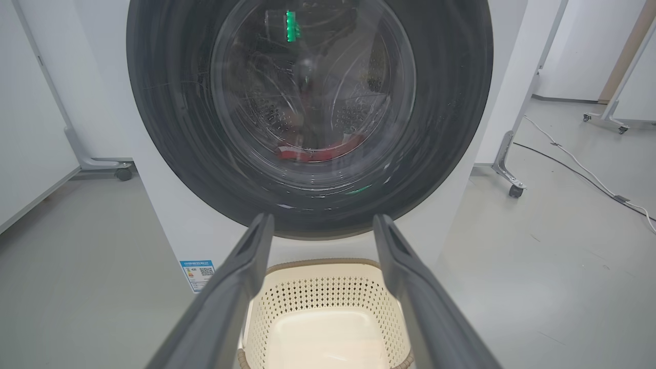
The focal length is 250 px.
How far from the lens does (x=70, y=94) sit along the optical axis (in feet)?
2.627

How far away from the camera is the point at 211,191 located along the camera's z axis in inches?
14.43

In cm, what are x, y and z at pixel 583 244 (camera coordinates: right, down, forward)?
(81.3, 20.7, 75.1)

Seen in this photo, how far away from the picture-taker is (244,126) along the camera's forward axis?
387 millimetres

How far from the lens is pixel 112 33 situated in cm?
27.8

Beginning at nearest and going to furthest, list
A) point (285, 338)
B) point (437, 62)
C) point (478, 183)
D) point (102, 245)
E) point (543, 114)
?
1. point (437, 62)
2. point (285, 338)
3. point (102, 245)
4. point (478, 183)
5. point (543, 114)

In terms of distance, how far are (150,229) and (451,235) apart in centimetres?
92.0

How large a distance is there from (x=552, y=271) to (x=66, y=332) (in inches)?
46.23

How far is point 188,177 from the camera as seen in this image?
0.354m

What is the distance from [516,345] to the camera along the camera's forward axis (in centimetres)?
49.0

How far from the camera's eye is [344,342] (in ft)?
1.594

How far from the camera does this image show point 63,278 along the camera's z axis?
58.2 cm

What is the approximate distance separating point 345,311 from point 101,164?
1039mm

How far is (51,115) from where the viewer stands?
0.785 metres

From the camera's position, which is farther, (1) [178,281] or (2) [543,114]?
(2) [543,114]

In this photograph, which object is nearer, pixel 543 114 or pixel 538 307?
pixel 538 307

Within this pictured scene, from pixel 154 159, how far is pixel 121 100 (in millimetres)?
90

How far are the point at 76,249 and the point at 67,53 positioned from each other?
0.615 meters

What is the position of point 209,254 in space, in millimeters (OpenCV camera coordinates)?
(-230, 147, 480)

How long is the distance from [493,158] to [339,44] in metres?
1.021

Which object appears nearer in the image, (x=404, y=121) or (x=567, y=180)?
(x=404, y=121)

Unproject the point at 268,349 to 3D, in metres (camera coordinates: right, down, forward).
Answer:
(-0.113, 0.326, 0.467)

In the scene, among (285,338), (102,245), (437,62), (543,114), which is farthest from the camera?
(543,114)
